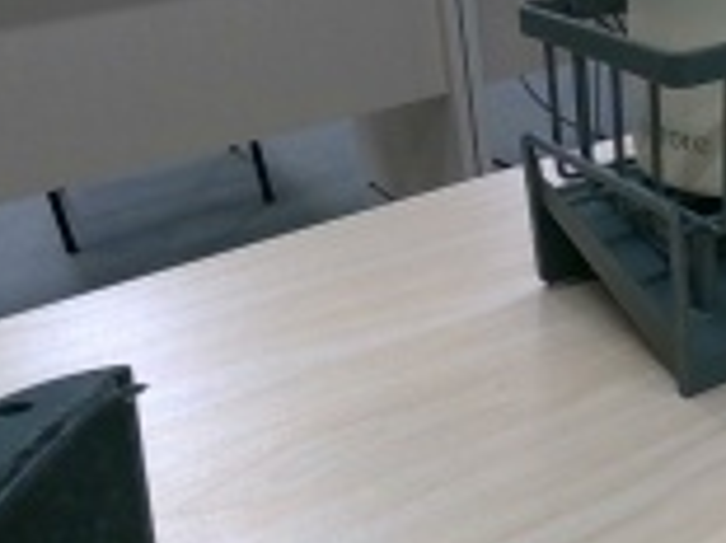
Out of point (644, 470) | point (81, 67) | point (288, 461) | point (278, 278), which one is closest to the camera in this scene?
point (644, 470)

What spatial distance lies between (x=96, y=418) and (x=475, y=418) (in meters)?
0.231

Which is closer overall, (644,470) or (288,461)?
(644,470)

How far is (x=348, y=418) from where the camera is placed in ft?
1.049

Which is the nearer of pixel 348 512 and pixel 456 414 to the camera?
pixel 348 512

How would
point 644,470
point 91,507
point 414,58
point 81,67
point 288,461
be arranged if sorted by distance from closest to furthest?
point 91,507, point 644,470, point 288,461, point 81,67, point 414,58

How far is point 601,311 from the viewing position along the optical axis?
0.353 metres

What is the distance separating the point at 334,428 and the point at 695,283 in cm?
12.1

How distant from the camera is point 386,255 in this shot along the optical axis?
42.6 centimetres

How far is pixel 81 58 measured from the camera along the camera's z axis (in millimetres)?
1523

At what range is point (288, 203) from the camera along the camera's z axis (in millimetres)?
2333

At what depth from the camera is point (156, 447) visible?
32.5cm

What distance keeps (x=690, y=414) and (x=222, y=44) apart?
4.516 ft

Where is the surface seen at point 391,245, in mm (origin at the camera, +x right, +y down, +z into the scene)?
(13, -10, 436)

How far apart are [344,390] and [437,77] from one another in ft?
4.752

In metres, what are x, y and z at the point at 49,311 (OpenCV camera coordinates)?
(-0.121, 0.017, 0.427)

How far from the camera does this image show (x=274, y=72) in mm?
1627

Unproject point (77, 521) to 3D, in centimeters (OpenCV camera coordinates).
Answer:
(-2.1, 1.9, 8.1)

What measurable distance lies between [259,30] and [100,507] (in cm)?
156.1

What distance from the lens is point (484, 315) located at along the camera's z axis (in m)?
0.365

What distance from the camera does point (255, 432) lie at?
1.056 feet

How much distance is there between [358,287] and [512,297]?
2.51 inches

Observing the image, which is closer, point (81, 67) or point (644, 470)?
point (644, 470)
